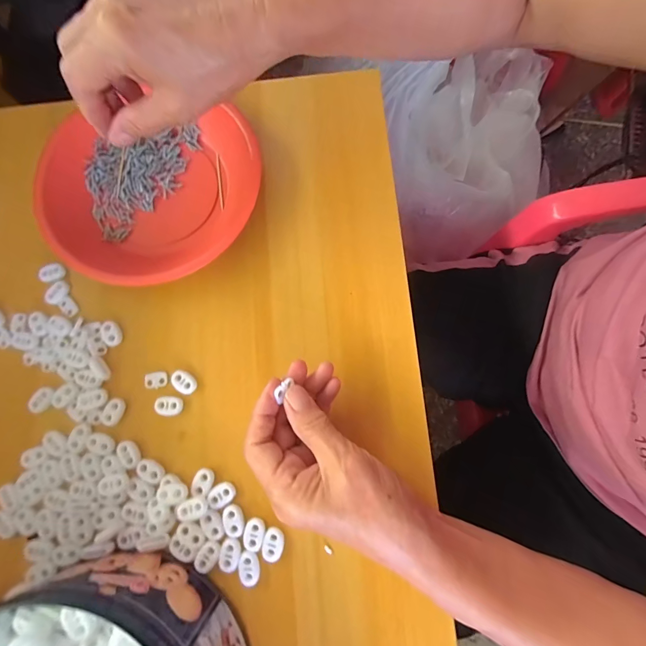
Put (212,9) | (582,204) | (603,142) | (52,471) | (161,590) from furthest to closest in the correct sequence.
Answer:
(603,142)
(582,204)
(52,471)
(161,590)
(212,9)

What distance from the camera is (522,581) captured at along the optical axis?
0.755 feet

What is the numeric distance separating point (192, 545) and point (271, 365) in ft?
0.480

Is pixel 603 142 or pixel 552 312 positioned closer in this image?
pixel 552 312

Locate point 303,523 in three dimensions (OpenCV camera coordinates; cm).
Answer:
(-1.2, 12.1, 21.1)

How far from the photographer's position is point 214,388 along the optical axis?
294 millimetres

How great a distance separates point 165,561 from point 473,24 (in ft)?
1.506

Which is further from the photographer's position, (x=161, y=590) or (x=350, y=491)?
(x=161, y=590)

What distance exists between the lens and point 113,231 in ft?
1.053

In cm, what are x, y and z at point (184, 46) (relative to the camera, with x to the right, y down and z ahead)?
(-8.2, -16.3, 20.6)

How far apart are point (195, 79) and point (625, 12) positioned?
26.7 centimetres

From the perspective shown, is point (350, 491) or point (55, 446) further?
point (55, 446)

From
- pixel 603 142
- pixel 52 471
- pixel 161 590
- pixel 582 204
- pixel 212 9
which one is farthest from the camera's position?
pixel 603 142

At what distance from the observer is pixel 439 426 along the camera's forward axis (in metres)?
0.800

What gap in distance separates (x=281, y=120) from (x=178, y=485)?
1.122 feet

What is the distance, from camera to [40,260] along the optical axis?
13.30 inches

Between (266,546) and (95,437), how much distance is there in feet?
0.525

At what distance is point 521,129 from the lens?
19.78 inches

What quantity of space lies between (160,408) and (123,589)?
117mm

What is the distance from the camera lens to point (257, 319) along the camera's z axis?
0.310 metres

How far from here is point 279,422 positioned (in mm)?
245

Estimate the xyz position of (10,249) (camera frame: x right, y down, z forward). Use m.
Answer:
(-0.299, -0.070, 0.334)

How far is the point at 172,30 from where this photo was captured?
0.655 ft
